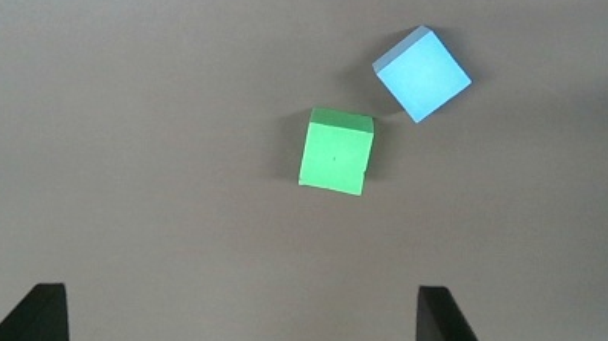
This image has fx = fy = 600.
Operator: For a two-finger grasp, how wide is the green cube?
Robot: 2 in
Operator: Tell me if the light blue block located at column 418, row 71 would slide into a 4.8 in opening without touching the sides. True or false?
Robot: true
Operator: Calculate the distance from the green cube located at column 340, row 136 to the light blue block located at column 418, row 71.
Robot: The distance is about 4 in.
